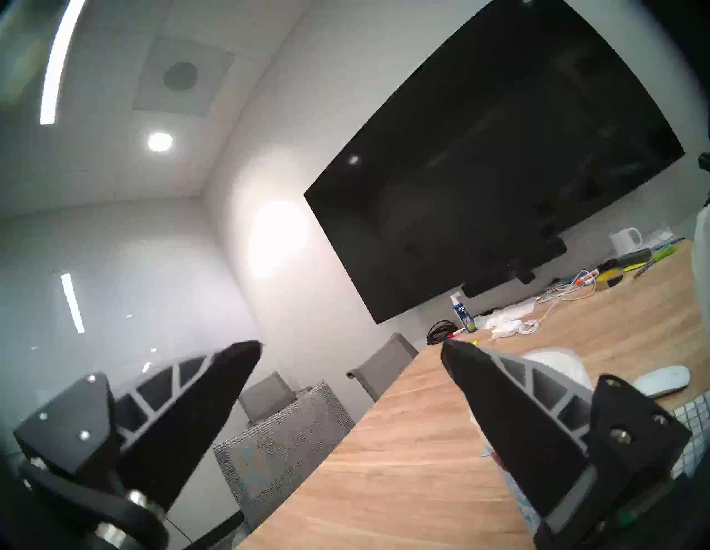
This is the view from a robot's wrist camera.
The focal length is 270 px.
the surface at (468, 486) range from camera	0.382 m
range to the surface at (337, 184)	1.547 m
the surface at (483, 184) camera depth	1.101 m
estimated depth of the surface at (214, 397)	0.082 m
